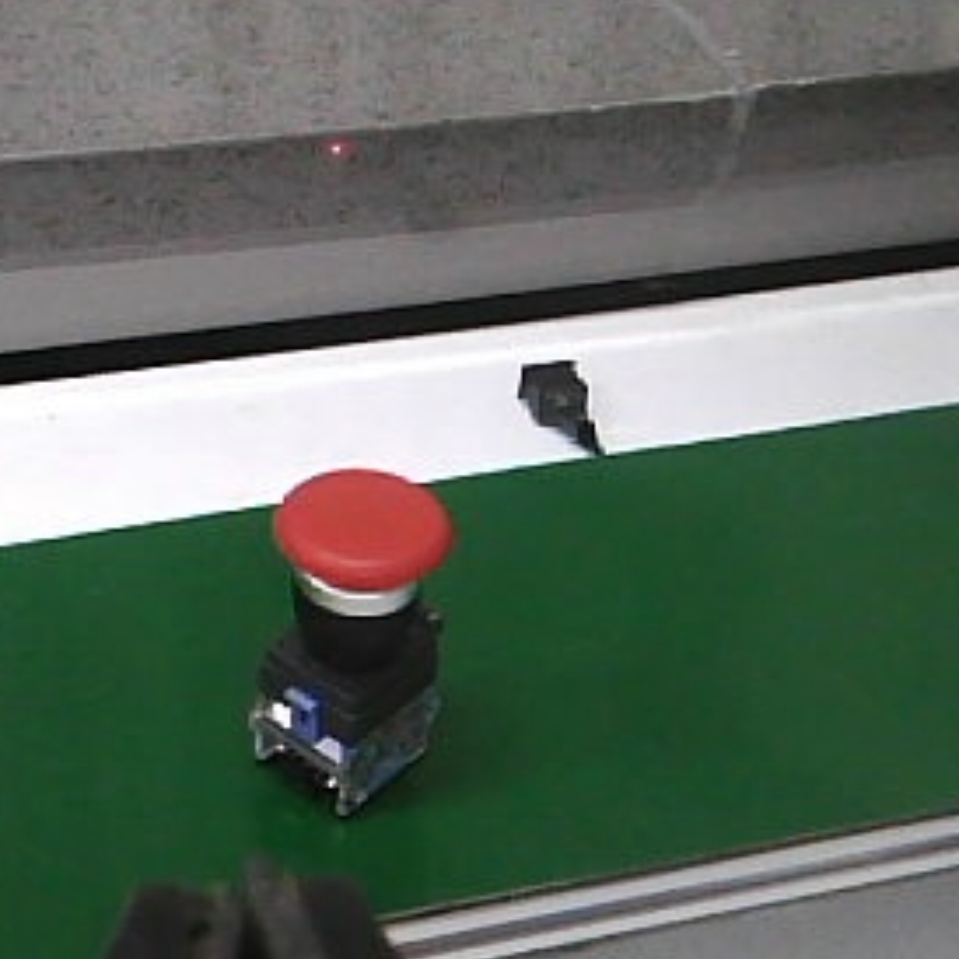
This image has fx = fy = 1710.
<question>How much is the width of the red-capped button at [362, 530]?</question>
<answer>0.037 meters</answer>
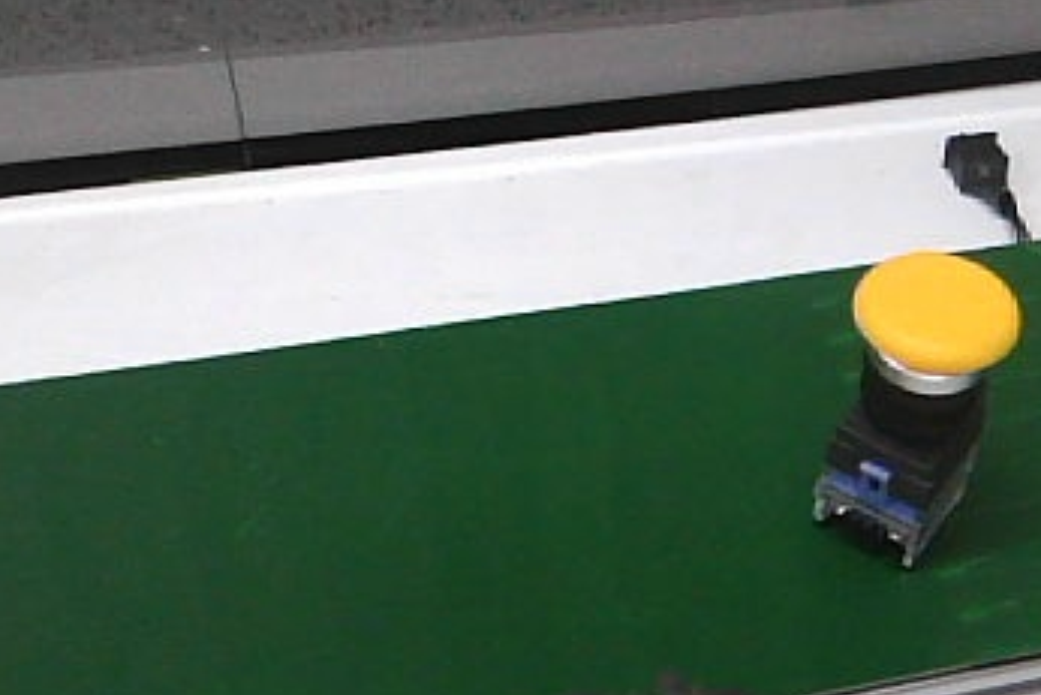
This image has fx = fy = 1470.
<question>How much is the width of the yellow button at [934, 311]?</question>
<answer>0.035 meters</answer>
